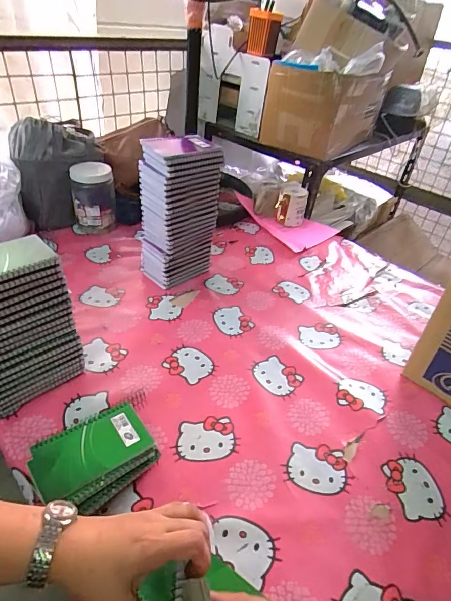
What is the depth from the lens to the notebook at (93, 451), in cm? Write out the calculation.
Edge pixels: (37, 492), (151, 435)
Physical size across the line of sight ~ 16.2 cm
Size in the image = sqrt((151 - 37)**2 + (492 - 435)**2) = 127 px
Focal length ~ 380 px
Depth = focal length * physical size / size in the image = 380 * 16.2 / 127 = 48.5 cm
